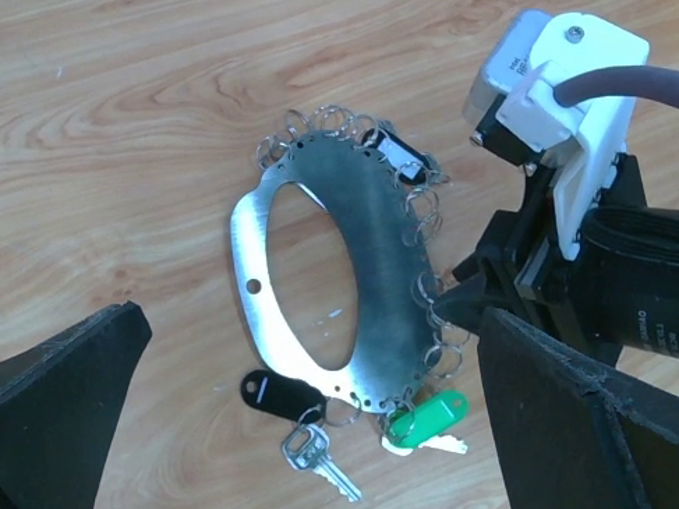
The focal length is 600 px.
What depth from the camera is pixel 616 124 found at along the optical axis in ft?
0.671

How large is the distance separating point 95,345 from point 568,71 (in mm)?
158

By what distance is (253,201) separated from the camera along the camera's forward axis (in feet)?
1.172

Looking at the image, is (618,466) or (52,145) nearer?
(618,466)

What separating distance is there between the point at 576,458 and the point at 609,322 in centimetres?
15.0

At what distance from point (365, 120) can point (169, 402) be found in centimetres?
21.0

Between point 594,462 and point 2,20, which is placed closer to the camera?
point 594,462

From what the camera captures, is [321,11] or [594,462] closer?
[594,462]

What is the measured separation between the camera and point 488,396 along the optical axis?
14.4 cm

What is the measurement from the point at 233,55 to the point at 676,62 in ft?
1.086

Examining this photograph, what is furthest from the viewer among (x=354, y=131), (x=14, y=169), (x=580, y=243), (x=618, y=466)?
(x=354, y=131)

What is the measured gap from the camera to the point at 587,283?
0.750 ft

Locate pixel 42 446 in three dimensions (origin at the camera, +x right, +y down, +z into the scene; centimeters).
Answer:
(-4.8, 3.1, 9.5)

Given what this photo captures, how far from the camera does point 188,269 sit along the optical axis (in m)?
0.343

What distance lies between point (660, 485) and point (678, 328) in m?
0.161

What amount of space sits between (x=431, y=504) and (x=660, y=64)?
356 millimetres

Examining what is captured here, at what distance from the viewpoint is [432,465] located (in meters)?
0.352

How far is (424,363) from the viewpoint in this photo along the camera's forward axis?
14.14 inches

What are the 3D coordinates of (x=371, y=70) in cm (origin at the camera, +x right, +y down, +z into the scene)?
(2.1, -12.2, 39.8)

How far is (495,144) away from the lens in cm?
20.8

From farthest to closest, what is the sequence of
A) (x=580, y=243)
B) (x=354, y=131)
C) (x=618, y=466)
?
(x=354, y=131) > (x=580, y=243) > (x=618, y=466)

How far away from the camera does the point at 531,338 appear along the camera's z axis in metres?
0.121

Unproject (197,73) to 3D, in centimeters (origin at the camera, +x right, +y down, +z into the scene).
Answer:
(-8.9, -11.3, 37.0)
